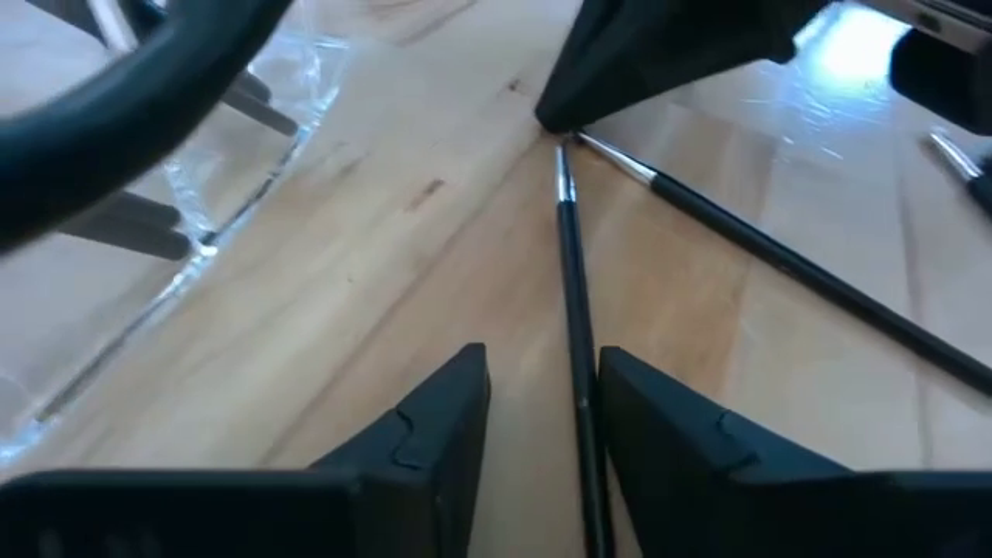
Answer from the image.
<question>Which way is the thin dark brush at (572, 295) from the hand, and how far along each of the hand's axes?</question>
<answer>About 9 millimeters right, 8 millimeters up and 25 millimeters forward.</answer>
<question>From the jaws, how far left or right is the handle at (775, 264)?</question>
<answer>Close to 69 millimeters right.</answer>
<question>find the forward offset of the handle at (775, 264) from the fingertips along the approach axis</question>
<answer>About 40 millimeters, forward only.</answer>
